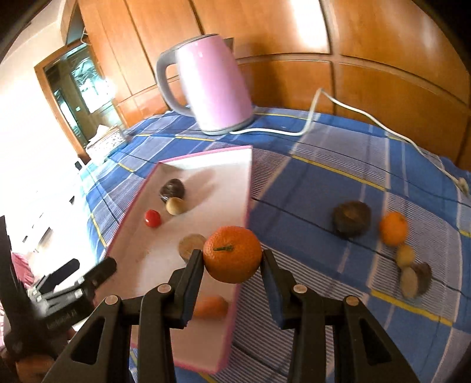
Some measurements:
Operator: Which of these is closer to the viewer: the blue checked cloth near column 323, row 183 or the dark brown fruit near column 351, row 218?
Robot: The dark brown fruit.
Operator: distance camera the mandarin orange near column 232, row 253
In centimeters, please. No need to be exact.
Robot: Approx. 10 centimeters.
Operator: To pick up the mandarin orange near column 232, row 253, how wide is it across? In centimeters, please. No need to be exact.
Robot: Approx. 4 centimeters.
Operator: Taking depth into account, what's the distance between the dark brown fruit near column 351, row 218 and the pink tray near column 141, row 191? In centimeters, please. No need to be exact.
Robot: Approx. 31 centimeters.
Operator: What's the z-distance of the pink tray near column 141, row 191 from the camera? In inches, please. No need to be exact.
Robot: Approx. 11 inches.
